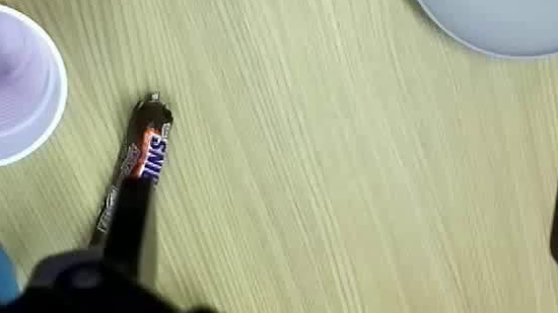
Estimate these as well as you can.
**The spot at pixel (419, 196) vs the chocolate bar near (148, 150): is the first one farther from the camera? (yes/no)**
Yes

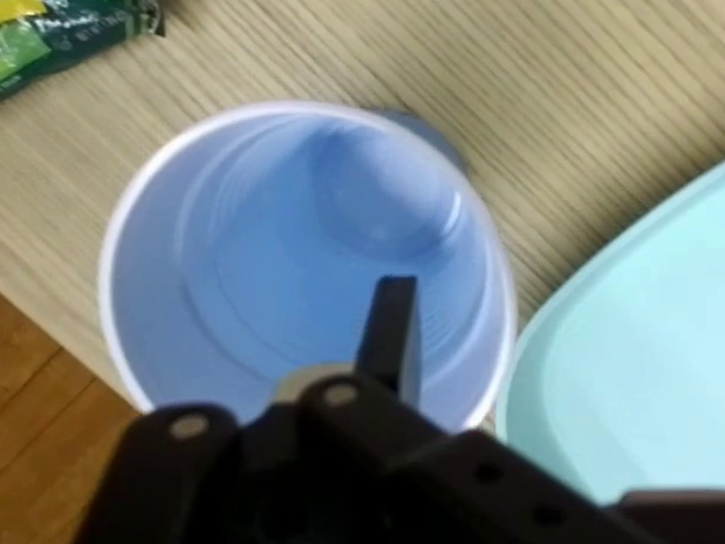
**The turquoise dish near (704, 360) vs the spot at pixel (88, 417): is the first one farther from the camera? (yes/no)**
No

